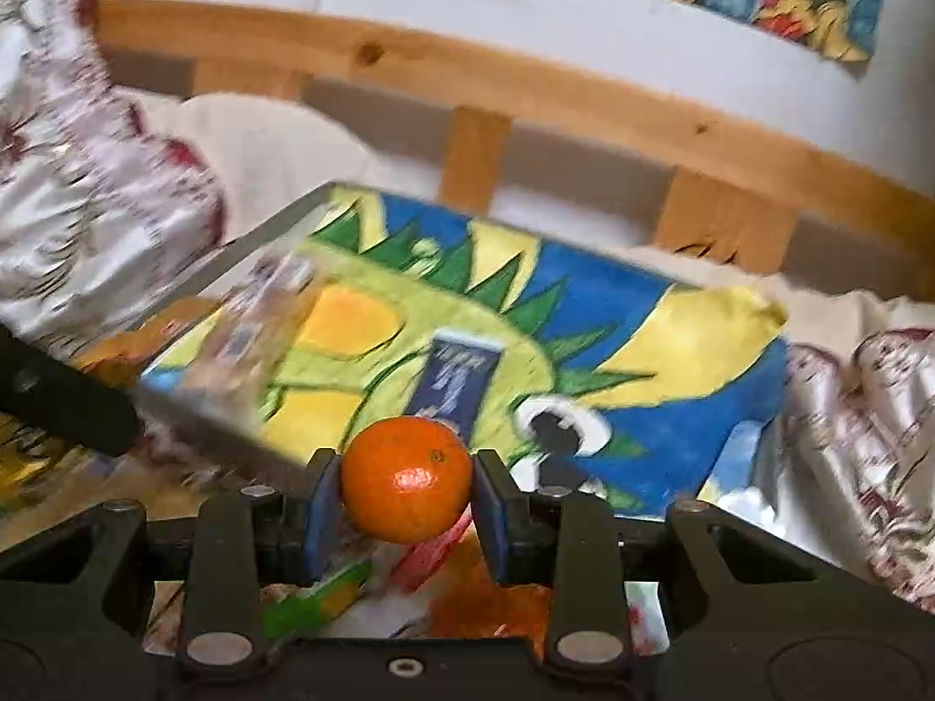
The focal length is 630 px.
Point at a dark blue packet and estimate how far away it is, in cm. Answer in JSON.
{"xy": [454, 374], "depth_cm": 35.3}
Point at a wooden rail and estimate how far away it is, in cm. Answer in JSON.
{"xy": [484, 70], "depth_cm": 49.3}
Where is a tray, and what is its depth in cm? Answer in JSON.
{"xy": [653, 324], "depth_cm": 41.4}
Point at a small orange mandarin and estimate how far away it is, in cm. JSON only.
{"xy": [408, 475], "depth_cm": 13.3}
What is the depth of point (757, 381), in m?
0.340
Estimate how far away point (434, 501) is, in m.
0.132
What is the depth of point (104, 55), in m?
0.587
